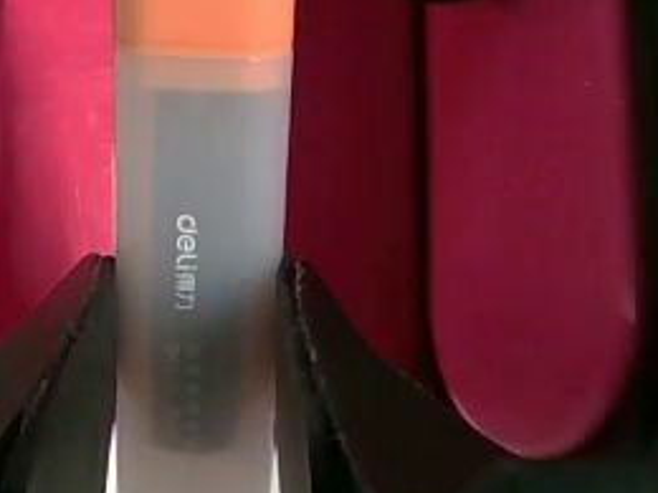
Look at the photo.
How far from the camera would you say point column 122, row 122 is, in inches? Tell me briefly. Measured from the camera, point column 122, row 122 is 5.2 inches away.
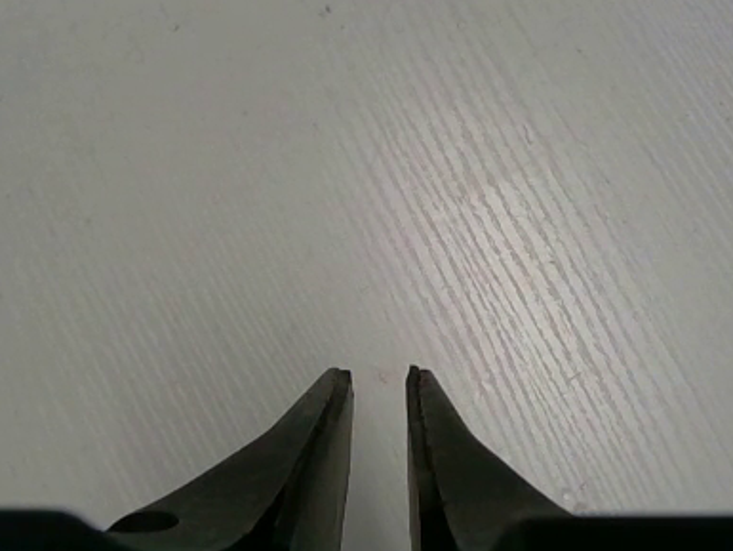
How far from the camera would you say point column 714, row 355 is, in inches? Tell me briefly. Measured from the camera, point column 714, row 355 is 9.2 inches away.
